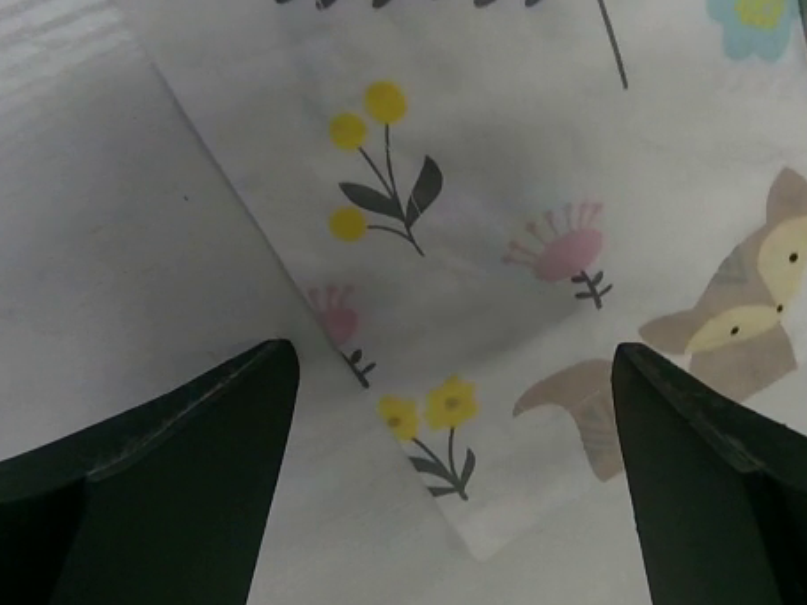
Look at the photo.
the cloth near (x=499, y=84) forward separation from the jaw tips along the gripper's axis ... 3.4 cm
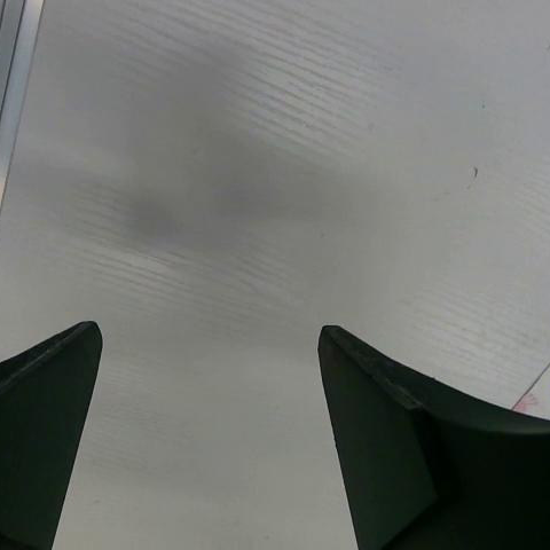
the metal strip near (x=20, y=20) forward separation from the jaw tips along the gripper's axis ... 11.4 cm
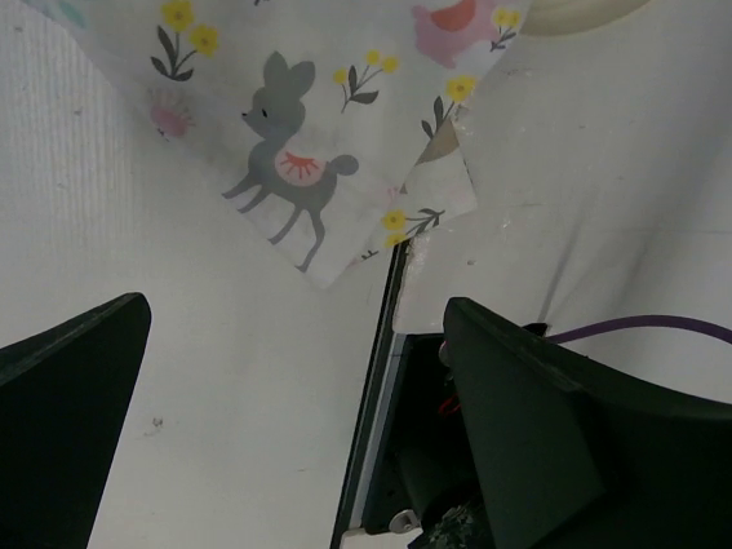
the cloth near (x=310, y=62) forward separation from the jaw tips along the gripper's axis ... 14.3 cm
